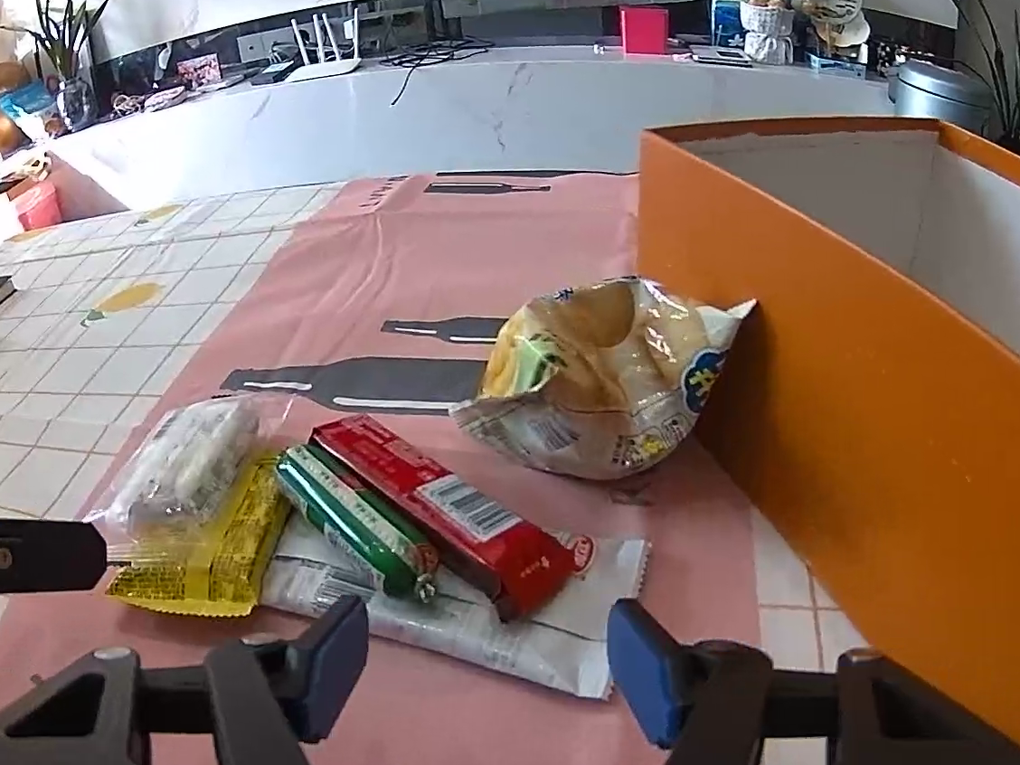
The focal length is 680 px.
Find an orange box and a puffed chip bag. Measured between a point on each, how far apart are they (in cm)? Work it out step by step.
Orange box: at (923, 457), depth ≈ 16.1 cm
Puffed chip bag: at (604, 375), depth ≈ 23.7 cm
Offset in the image plane ≈ 8.5 cm
Depth offset = 23.7 − 16.1 = 7.6 cm
Distance = √(offset in the image plane² + depth offset²) = √(8.5² + 7.6²) = 11.4 cm
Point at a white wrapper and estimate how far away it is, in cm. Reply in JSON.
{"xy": [496, 632], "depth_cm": 21.3}
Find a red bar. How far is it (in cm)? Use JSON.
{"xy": [450, 516], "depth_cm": 22.6}
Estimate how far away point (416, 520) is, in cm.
23.0
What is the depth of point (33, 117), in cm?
169.1
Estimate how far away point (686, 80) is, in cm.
145.2
